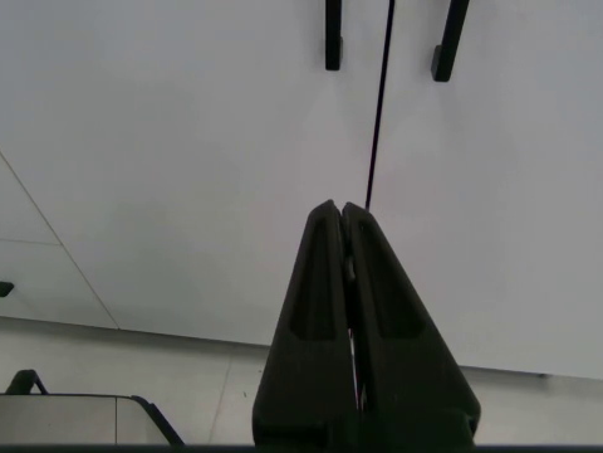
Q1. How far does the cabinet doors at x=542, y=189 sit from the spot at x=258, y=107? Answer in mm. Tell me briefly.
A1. The spot at x=258, y=107 and the cabinet doors at x=542, y=189 are 260 mm apart.

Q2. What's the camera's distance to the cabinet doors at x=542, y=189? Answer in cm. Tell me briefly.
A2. In this image, the depth of the cabinet doors at x=542, y=189 is roughly 35.8 cm.

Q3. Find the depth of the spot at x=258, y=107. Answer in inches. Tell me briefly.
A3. The spot at x=258, y=107 sits 13.1 in from the camera.

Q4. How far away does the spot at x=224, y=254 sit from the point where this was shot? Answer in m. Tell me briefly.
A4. From where the picture was taken, the spot at x=224, y=254 is about 0.505 m away.

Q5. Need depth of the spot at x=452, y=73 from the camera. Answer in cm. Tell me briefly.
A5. The camera sees the spot at x=452, y=73 at a depth of 28.8 cm.

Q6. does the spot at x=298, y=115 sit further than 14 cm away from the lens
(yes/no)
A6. Yes

